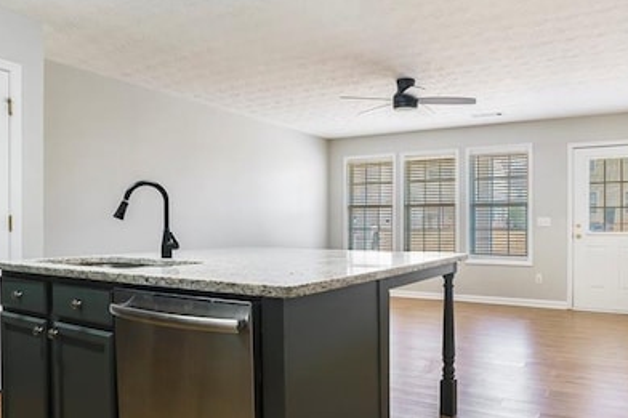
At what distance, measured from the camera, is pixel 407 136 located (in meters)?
7.16

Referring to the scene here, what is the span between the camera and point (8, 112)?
339cm

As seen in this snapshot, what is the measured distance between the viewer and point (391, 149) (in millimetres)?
7300

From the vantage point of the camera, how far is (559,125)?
5.99 m

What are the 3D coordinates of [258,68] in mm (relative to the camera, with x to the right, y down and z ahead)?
(-466, -1228, 4385)

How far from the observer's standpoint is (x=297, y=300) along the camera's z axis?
4.62 feet

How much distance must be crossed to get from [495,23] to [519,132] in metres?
3.41

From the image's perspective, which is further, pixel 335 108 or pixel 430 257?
pixel 335 108

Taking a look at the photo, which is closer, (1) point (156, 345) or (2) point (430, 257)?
(1) point (156, 345)

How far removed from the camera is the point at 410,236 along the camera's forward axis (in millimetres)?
7162

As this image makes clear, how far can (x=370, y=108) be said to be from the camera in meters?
5.65

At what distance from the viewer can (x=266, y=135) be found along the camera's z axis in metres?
6.67

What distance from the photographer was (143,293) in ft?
5.50

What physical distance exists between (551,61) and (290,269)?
3295mm

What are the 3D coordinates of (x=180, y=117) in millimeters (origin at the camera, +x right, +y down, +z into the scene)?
(-1422, -979, 5479)

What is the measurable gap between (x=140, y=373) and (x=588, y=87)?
473 cm

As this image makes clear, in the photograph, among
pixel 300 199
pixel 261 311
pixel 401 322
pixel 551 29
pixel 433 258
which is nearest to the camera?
pixel 261 311

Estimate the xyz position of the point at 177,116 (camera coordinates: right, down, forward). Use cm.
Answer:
(-145, -99, 545)

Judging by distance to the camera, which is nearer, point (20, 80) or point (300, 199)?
point (20, 80)

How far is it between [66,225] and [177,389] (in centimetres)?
328

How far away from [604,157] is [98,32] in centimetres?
551

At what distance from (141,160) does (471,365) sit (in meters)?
3.65

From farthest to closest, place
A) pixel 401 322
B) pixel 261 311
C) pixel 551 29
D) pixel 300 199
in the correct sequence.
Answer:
pixel 300 199, pixel 401 322, pixel 551 29, pixel 261 311
